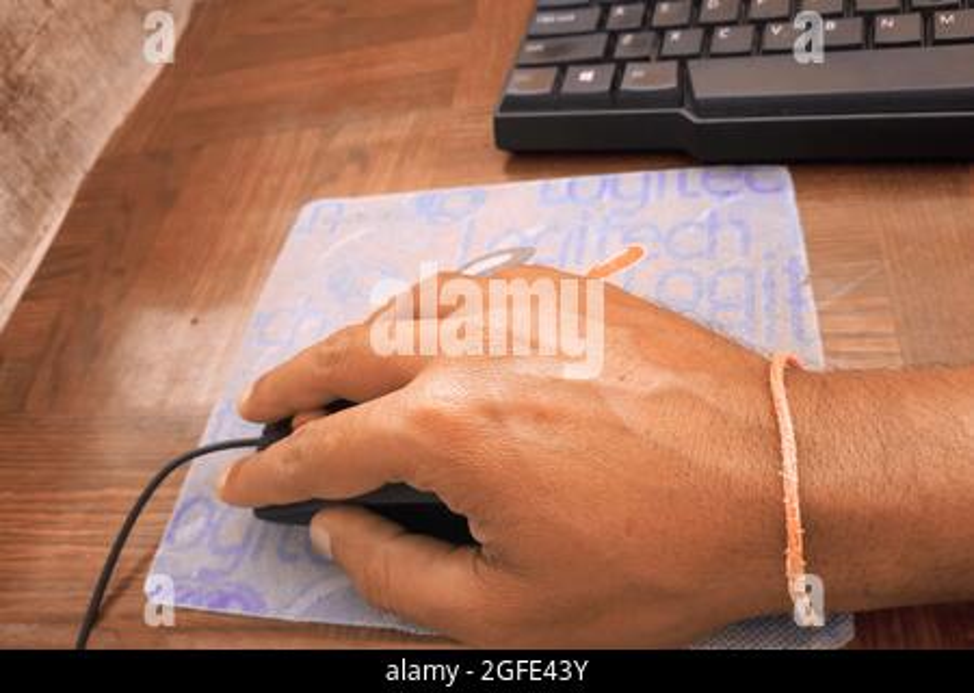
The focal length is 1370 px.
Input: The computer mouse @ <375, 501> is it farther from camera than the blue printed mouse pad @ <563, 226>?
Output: No.
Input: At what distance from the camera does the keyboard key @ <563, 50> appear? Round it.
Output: 52 cm.
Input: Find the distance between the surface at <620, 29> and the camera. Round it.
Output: 52 cm.
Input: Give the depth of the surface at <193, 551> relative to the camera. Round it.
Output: 45 cm.
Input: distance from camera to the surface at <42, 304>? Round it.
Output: 55 cm.
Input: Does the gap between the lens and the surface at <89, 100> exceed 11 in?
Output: Yes.
